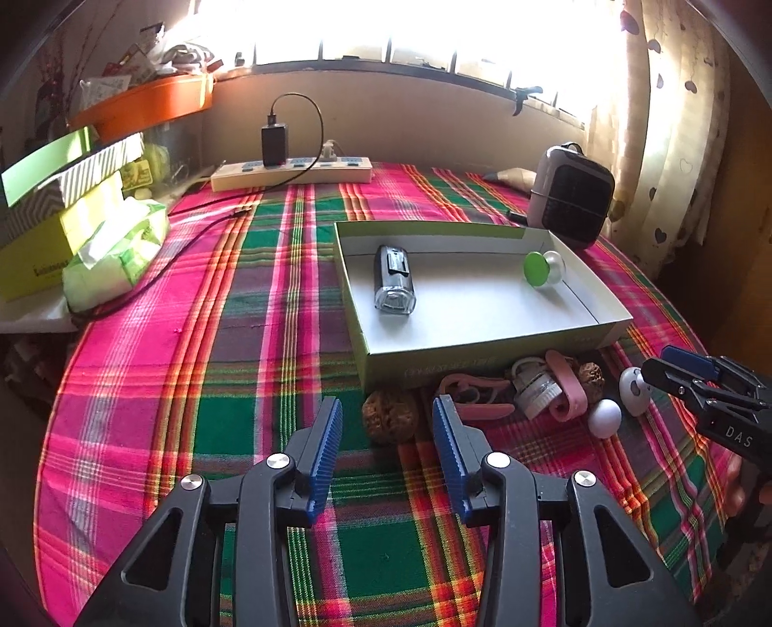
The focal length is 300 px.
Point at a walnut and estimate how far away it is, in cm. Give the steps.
Pixel: (390, 412)
Edge pixels: (362, 419), (418, 414)
Size in the image = sqrt((418 - 362)**2 + (419 - 414)**2) = 56 px
Physical size ~ 2.7 cm
Distance = focal length * physical size / size in the image = 300 * 2.7 / 56 = 14.5 cm
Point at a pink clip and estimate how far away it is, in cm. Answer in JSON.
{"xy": [569, 405], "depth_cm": 15.1}
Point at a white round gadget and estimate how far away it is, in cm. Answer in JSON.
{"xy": [604, 418], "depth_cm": 14.5}
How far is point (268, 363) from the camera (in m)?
0.173
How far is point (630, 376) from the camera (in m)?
0.171
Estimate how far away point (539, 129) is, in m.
0.526
